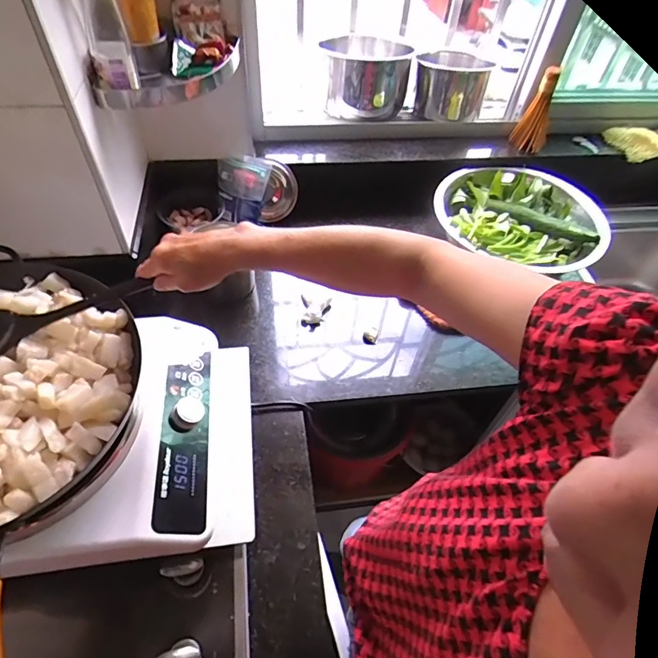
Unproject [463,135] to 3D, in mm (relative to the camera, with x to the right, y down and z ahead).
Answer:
(330, -477, 1105)

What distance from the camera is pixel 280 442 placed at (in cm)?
69.2

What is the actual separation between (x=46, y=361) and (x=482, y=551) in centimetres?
46.9

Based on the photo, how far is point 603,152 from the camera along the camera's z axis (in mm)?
1115

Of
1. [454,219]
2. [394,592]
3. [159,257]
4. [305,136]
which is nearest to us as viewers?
[394,592]

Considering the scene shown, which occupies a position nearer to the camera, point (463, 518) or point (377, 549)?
point (463, 518)

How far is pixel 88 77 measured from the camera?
2.028 ft

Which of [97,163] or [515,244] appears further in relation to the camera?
[515,244]

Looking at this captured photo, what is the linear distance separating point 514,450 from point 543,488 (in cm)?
4.5

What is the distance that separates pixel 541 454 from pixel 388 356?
6.527 ft

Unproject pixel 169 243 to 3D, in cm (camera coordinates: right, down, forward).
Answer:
(-16.9, -9.1, 47.8)

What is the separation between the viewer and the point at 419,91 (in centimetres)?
111.2

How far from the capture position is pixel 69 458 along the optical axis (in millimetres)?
470

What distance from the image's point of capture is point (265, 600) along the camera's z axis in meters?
0.56

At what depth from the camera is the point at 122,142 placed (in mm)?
733

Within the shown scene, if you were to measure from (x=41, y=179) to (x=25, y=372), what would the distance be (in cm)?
32.2

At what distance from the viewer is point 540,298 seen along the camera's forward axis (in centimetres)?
32.6

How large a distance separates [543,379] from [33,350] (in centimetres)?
51.4

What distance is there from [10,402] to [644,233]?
1.35 m

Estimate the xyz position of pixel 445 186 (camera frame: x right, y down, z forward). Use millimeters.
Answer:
(265, -322, 1018)

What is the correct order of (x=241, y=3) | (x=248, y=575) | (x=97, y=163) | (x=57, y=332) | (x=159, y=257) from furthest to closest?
(x=241, y=3) → (x=97, y=163) → (x=248, y=575) → (x=57, y=332) → (x=159, y=257)

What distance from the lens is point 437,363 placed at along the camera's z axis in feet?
2.64
